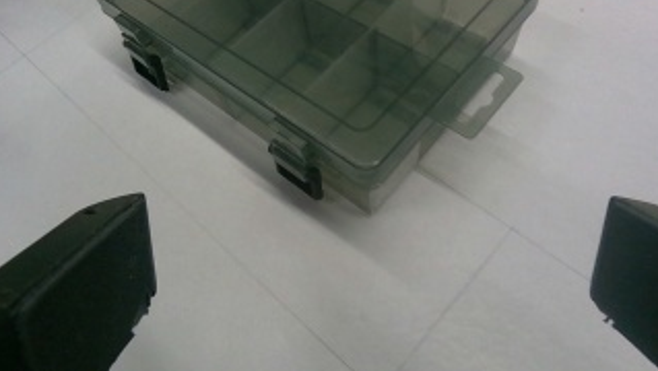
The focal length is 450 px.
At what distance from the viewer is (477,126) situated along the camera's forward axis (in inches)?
7.36

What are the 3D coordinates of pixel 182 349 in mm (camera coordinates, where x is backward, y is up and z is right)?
(-195, -72, -64)

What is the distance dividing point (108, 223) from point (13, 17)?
1.077 ft

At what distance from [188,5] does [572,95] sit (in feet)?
0.679

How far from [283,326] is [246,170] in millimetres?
83

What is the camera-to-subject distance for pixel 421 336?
18.5 cm

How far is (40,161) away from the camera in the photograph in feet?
0.831

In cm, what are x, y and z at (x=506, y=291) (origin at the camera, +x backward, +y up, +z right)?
(-18.9, -4.5, 7.5)

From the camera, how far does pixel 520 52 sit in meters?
0.245

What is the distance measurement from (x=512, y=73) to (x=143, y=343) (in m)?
0.202

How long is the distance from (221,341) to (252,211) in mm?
62

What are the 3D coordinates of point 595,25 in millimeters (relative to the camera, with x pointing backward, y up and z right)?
(-248, 89, 148)

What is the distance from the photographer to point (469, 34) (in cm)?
19.6

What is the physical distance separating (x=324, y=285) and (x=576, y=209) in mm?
119

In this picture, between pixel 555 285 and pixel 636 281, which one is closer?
pixel 636 281

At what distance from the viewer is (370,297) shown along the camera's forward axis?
19.5cm

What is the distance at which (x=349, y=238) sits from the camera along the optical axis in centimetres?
20.9

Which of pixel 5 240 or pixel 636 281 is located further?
pixel 5 240

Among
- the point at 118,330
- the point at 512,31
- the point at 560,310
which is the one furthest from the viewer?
the point at 512,31

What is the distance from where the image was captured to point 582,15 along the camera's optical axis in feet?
0.829

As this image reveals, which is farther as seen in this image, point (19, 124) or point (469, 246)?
point (19, 124)

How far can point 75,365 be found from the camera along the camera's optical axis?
0.217 feet

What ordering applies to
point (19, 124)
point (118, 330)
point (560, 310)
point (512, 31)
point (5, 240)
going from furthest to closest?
point (19, 124), point (5, 240), point (512, 31), point (560, 310), point (118, 330)
